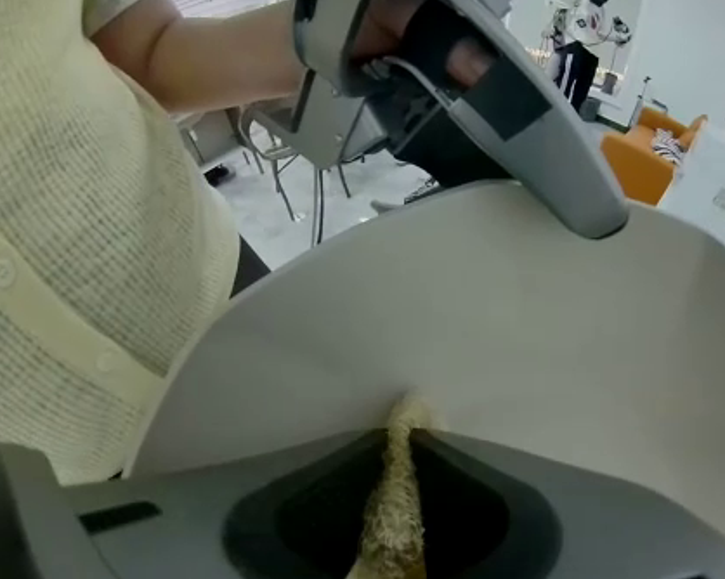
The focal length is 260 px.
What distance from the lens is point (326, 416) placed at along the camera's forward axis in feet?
0.336

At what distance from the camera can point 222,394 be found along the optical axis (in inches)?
3.45

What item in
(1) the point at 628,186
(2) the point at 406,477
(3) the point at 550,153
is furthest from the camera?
(1) the point at 628,186

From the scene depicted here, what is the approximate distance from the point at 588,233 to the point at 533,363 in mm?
71

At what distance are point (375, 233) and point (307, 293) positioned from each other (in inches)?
1.29

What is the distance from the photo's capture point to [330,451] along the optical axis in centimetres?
8.8

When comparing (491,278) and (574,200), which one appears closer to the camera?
(574,200)

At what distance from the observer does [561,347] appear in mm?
110

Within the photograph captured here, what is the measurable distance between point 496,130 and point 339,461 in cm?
12.2

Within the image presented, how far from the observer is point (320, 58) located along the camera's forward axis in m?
0.079

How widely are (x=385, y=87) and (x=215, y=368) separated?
127 millimetres

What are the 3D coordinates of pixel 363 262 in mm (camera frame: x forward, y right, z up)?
(97, 0, 10)

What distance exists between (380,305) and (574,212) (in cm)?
8.2

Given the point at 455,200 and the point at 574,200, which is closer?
the point at 574,200

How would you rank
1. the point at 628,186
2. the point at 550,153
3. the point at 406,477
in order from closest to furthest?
the point at 550,153 < the point at 406,477 < the point at 628,186

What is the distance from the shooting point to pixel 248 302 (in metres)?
0.089

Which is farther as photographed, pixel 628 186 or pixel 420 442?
pixel 628 186

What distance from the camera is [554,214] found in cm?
8.0

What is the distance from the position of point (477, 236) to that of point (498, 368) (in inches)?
2.62

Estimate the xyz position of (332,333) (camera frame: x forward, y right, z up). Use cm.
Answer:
(10.0, -1.2, -1.7)

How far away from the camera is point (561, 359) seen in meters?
0.111

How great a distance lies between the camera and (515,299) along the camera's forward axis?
0.355 ft

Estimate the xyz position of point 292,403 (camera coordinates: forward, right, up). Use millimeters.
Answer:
(97, -28, -44)
